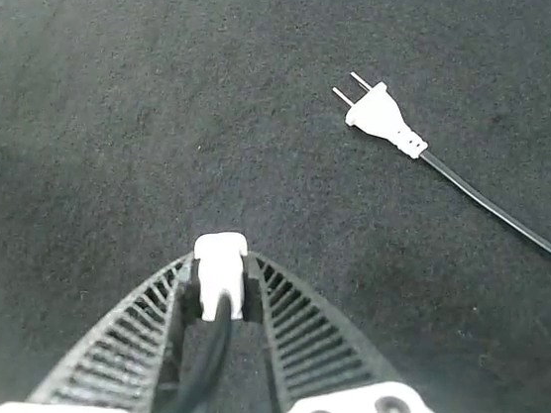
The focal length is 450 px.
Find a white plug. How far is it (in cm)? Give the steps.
Position in the image: (376, 114)
Endpoints: (362, 130), (398, 105)
Span in pixels = √((398 - 362)² + (130 - 105)²) = 44 px
Physical span ≈ 2.0 cm
Depth = focal length · physical span / span in pixels = 450 · 2.0 / 44 = 20.5 cm
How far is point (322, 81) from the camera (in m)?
0.24
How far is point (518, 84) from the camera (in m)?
0.22
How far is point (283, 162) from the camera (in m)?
0.23
